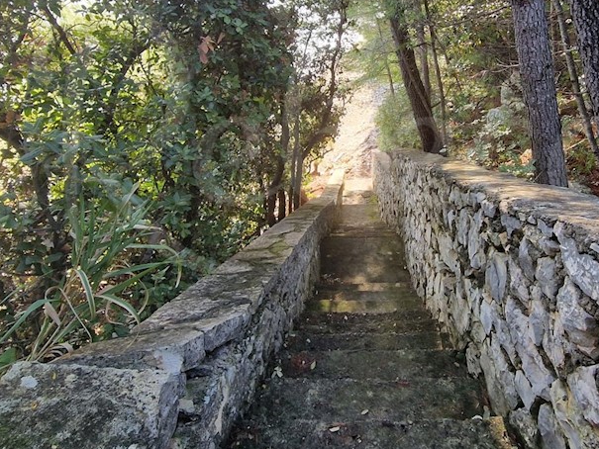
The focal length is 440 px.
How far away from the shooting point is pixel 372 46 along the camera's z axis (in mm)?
7794

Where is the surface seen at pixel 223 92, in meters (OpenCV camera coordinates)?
(-0.54, -1.02, 3.35)

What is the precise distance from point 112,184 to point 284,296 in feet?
4.41

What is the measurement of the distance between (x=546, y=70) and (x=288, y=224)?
2.64 meters

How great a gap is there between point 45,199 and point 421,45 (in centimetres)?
484

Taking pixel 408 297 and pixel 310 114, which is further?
pixel 310 114

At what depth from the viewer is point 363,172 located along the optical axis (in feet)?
48.3

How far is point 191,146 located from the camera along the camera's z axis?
3172mm

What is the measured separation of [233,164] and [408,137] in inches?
252

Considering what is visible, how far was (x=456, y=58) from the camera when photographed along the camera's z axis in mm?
5708

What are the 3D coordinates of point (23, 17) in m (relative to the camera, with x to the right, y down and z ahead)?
(-1.83, -1.46, 3.23)

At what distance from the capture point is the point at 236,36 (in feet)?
10.7

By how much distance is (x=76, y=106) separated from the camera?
9.87 ft

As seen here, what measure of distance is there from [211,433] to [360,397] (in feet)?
2.64

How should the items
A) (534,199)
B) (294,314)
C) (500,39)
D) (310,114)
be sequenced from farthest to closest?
(310,114) → (500,39) → (294,314) → (534,199)

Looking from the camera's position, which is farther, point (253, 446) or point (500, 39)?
point (500, 39)

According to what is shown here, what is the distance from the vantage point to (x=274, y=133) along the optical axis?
527cm

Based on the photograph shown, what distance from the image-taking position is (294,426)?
2.31m

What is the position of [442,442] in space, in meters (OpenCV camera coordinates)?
(0.66, 0.94, 2.10)

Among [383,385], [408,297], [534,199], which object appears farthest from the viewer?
[408,297]

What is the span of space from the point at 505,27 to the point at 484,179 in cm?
365

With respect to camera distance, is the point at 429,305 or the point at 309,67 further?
the point at 309,67

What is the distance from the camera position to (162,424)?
1.54 meters
